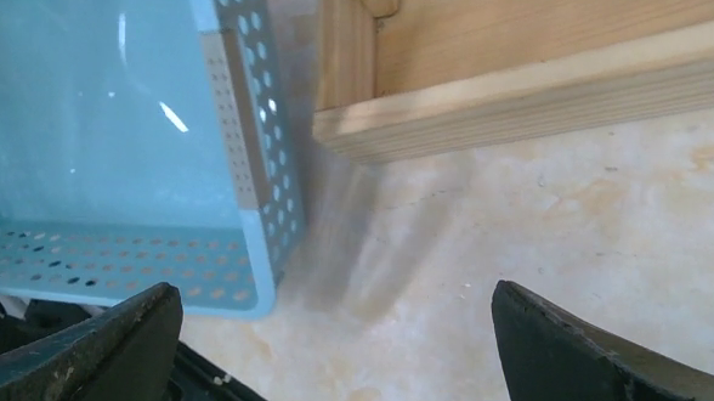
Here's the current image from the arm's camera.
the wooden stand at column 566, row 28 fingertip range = 8.4 inches
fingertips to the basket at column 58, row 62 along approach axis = 8.6 inches
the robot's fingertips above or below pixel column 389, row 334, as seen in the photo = above
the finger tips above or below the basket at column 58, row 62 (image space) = below
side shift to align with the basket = left: 7.3 inches
